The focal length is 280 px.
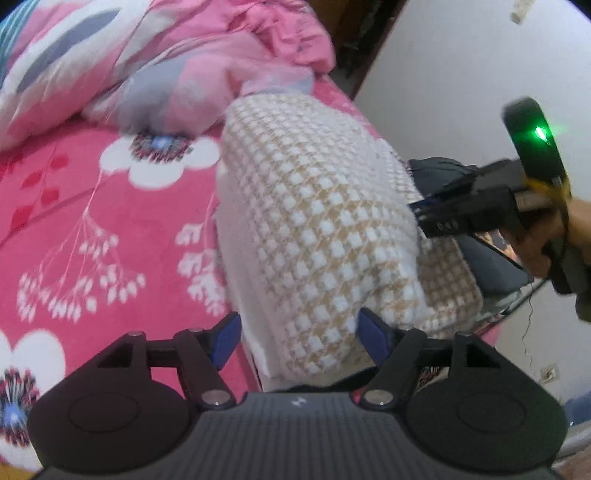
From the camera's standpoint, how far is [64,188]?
335 mm

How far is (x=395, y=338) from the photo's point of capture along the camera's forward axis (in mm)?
105

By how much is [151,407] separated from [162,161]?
475 millimetres

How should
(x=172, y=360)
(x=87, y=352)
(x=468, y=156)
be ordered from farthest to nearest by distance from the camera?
(x=468, y=156) > (x=87, y=352) > (x=172, y=360)

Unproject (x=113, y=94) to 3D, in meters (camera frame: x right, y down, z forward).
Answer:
(-0.366, -0.313, 0.387)

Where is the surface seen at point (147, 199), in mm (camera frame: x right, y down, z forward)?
(-234, -84, 381)

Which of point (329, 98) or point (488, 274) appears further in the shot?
point (329, 98)

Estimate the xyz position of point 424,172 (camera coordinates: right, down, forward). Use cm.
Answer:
(20.2, -12.9, 39.6)

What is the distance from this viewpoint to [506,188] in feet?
0.499

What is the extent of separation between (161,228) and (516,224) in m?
0.412

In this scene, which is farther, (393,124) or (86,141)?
(393,124)

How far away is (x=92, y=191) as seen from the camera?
353 millimetres

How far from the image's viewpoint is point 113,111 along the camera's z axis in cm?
40.2

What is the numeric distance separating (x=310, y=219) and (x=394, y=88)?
71.64 inches

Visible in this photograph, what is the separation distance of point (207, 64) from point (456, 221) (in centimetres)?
50.7

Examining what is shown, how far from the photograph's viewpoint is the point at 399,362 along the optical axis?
7.7 cm

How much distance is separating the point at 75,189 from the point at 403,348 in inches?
19.72

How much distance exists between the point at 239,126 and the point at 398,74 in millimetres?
1761

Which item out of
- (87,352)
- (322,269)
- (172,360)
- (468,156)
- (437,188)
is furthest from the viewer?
(468,156)

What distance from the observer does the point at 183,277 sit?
33.3 cm

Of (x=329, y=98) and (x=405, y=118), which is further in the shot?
(x=405, y=118)

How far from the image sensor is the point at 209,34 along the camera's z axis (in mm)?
478

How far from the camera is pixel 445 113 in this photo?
1.203 meters
